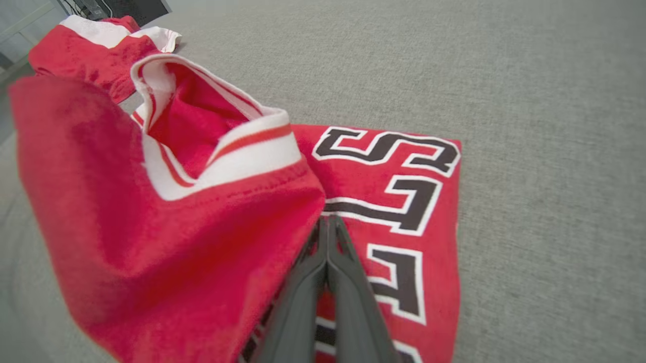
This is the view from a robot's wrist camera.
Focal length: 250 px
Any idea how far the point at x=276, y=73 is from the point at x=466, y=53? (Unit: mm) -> 146 mm
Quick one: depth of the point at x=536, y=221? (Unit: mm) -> 105 mm
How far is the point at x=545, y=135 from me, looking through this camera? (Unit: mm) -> 125 mm
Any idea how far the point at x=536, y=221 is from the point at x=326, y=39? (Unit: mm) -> 213 mm
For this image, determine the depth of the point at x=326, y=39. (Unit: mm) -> 230 mm
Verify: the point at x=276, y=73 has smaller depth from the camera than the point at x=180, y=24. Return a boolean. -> true
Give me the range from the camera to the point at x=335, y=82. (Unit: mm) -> 186 mm
